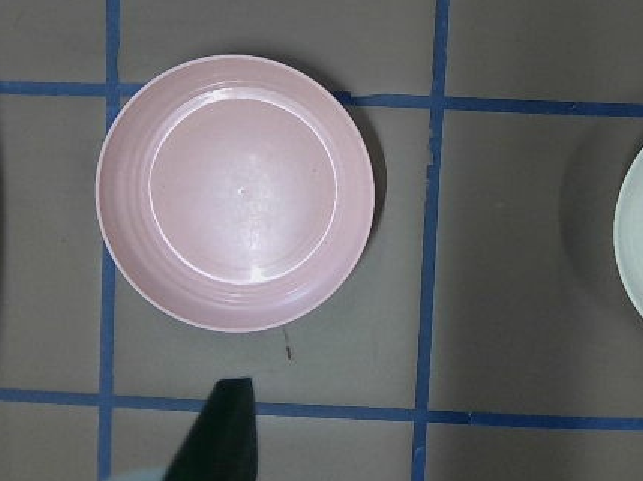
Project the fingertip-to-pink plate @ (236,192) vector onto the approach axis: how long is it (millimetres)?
362 mm along the approach axis.

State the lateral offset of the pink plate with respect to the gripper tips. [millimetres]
Estimate: 145 mm left.

